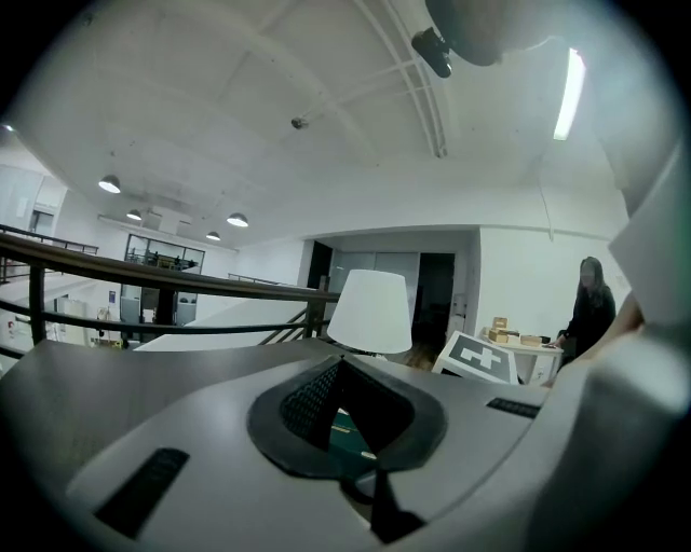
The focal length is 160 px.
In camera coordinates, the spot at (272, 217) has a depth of 176.5in.
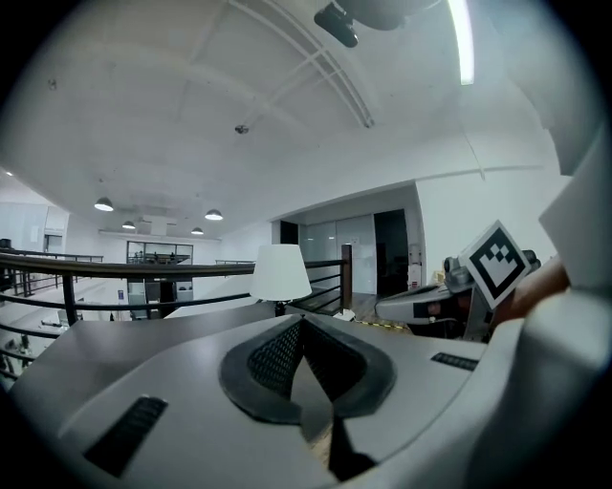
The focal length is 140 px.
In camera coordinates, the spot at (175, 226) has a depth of 193.5in.
